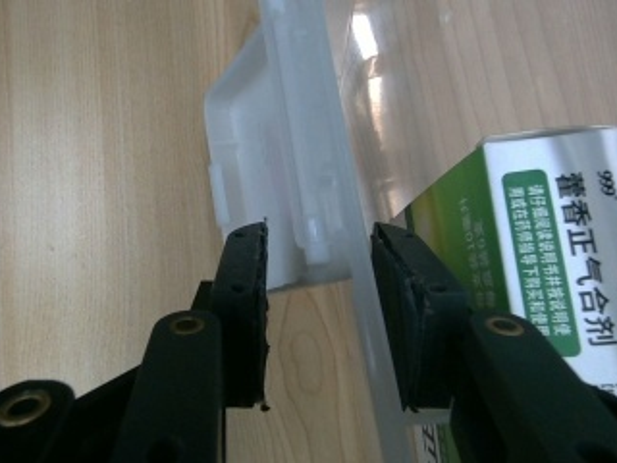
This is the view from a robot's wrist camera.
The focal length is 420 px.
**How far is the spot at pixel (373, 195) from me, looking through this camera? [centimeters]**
18.5 centimeters

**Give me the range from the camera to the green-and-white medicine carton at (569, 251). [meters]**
0.083 meters

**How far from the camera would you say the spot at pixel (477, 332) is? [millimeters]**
67 millimeters

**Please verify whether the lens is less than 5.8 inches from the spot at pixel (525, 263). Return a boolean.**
true

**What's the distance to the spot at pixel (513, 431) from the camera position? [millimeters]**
53 millimeters

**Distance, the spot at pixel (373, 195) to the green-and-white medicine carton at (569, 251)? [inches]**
4.2 inches

